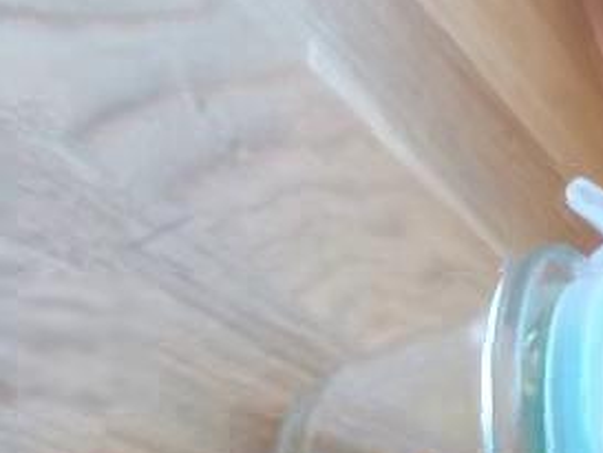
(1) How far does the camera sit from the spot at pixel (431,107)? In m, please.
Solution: 0.324 metres
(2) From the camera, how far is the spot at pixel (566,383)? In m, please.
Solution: 0.180 metres
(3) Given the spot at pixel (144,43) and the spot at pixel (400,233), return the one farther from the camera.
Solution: The spot at pixel (400,233)
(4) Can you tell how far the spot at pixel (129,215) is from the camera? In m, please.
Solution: 0.204 metres
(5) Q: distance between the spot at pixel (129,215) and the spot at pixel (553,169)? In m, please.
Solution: 0.221 metres
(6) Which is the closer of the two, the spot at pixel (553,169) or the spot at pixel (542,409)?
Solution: The spot at pixel (542,409)
